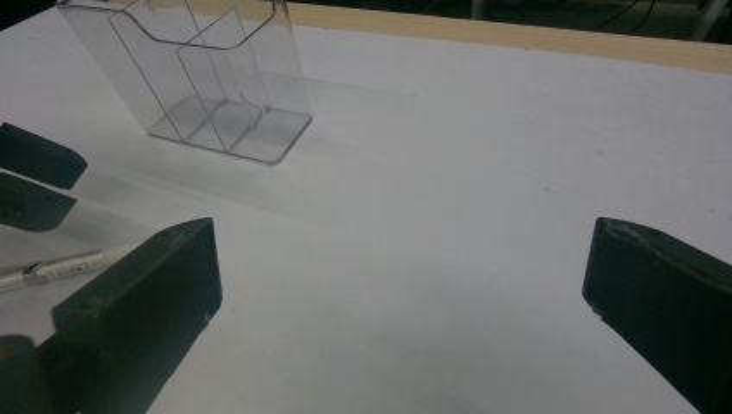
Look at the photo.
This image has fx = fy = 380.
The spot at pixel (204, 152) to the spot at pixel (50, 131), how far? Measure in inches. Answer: 6 in.
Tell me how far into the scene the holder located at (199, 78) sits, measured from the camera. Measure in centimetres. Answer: 22 cm.
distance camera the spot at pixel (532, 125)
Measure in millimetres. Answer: 266 mm.
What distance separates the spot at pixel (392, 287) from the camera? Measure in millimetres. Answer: 195 mm.
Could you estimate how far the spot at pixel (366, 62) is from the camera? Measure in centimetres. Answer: 34 cm.
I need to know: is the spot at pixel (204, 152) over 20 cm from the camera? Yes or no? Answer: Yes.
